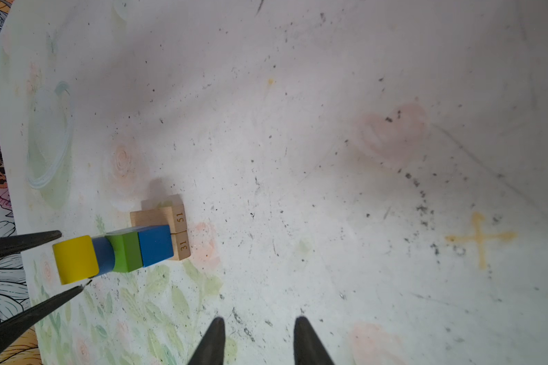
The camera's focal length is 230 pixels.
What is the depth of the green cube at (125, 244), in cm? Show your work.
Real size ~ 3.2 cm
Edges: (122, 230), (131, 270)
Size in the image = sqrt((131 - 122)**2 + (270 - 230)**2) = 41 px
Distance = focal length * real size / size in the image = 230 * 3.2 / 41 = 18.0 cm
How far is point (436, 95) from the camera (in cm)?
11.9
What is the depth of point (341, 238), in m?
0.15
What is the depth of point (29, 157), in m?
0.46
